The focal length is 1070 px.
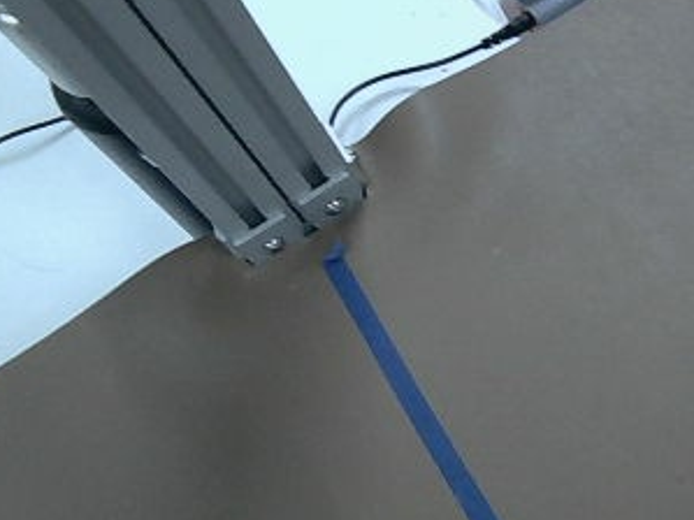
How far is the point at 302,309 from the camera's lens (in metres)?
0.487

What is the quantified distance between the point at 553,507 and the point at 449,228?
5.29 inches

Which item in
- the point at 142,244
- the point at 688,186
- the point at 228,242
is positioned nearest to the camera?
the point at 688,186

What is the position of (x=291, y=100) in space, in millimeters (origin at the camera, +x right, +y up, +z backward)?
(-21, 63, -432)

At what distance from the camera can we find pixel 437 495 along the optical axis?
17.05 inches

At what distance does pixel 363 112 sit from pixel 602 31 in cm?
18.6

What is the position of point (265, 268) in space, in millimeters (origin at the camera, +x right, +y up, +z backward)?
(-37, -4, -500)

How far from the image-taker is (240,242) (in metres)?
0.482

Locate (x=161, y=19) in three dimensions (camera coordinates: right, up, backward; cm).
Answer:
(-6.2, 8.2, -37.7)

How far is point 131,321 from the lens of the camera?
512 millimetres

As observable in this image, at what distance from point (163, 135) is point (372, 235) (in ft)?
0.380

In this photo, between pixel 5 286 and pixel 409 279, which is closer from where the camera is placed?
pixel 409 279

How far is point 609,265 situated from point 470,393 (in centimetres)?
8.1

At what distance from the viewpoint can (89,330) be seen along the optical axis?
0.517 metres

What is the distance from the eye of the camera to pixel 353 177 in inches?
19.11

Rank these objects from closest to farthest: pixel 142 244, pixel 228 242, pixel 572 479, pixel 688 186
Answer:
pixel 572 479 < pixel 688 186 < pixel 228 242 < pixel 142 244

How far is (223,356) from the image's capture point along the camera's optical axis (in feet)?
1.606

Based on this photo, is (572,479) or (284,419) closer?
(572,479)

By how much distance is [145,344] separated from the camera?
505 millimetres

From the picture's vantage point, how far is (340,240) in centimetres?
49.5

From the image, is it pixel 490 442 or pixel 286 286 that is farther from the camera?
pixel 286 286

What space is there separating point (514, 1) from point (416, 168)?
18.0cm

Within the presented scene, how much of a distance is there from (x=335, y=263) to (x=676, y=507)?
0.185m
